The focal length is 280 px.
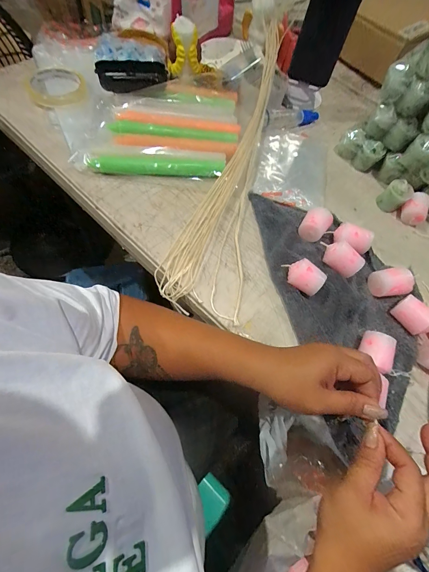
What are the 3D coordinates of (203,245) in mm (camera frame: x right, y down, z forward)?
(-15, -56, 385)

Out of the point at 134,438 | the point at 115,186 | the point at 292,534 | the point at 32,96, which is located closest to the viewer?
the point at 134,438

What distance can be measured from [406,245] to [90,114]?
1.806 ft

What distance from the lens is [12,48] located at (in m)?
0.583

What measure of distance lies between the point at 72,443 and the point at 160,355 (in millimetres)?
127

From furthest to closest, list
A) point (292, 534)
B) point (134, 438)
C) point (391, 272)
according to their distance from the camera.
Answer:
point (391, 272) → point (292, 534) → point (134, 438)

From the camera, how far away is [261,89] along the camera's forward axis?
1.565 ft

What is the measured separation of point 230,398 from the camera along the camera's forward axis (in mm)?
469

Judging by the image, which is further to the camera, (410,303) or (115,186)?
(115,186)

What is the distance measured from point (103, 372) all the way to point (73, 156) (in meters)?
0.347

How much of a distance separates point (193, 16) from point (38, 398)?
69.2cm

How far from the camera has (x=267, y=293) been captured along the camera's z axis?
36.7 cm

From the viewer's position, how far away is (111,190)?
41.2cm

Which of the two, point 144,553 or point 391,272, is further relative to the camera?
point 391,272

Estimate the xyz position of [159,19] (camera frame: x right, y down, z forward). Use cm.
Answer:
(-11.1, -53.8, 56.3)

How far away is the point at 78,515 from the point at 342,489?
19.6 cm

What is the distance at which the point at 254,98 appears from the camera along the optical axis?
0.489 meters

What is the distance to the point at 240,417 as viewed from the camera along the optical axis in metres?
0.455

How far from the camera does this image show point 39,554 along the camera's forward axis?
0.450 ft

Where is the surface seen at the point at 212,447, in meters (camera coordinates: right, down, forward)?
(-0.003, 0.259, 0.447)

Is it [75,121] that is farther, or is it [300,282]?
[75,121]

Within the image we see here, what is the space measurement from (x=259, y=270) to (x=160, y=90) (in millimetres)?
337

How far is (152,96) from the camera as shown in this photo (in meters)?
0.448
